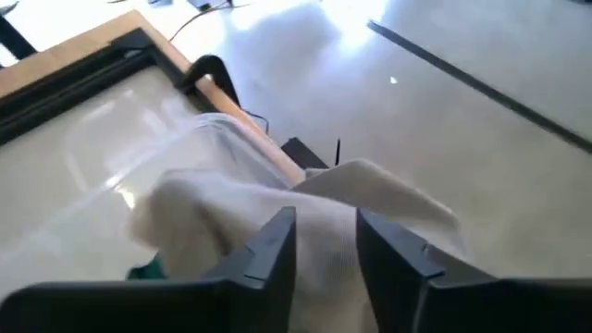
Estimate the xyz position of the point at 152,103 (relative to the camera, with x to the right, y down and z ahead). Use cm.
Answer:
(-22.4, -9.7, 44.7)

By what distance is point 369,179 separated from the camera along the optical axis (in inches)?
5.73

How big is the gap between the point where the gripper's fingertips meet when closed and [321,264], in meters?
0.026

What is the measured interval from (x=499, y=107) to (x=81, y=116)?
68.33 inches

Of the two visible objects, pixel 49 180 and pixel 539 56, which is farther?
pixel 539 56

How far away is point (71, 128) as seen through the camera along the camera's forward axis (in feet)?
1.422

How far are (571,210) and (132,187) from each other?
158.2 cm

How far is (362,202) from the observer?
145 mm

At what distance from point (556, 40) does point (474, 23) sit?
1.516 feet

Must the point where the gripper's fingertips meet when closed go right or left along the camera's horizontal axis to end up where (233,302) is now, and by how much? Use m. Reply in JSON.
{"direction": "left", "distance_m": 0.019}

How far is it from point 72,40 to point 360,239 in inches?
26.04

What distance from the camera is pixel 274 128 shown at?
1528 millimetres

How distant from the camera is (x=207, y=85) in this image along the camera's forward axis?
42.9 centimetres

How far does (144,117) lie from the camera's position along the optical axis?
432mm

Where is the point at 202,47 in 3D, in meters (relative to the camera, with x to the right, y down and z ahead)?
(-0.637, -0.771, 1.911)

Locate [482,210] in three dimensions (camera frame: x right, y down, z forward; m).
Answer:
(0.757, 0.178, 1.249)

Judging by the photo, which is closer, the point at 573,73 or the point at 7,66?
the point at 7,66

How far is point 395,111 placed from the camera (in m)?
1.545

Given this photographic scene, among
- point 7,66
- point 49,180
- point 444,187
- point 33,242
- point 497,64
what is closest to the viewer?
point 33,242

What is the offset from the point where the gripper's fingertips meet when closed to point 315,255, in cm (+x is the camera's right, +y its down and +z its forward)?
(-0.5, 1.8, 1.5)

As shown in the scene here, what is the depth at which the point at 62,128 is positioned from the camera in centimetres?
43.5

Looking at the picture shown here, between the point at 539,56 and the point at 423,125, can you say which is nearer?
the point at 423,125

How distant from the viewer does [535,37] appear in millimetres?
1786

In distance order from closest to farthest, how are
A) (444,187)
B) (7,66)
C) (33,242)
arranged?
(33,242) → (7,66) → (444,187)

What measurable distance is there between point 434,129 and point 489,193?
38.6 centimetres

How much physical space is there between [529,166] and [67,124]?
1644 millimetres

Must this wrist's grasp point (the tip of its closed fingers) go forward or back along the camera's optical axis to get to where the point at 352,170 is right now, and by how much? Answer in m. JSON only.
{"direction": "forward", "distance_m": 0.041}
